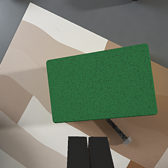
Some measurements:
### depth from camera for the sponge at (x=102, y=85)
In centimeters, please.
19.2cm

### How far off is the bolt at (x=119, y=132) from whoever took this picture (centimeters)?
22.1cm

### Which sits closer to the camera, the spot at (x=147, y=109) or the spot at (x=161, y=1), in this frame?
The spot at (x=147, y=109)

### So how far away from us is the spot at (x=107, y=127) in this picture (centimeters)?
23.1cm

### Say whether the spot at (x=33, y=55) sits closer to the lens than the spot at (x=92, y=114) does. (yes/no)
No

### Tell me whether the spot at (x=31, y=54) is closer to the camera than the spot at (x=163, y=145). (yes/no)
No

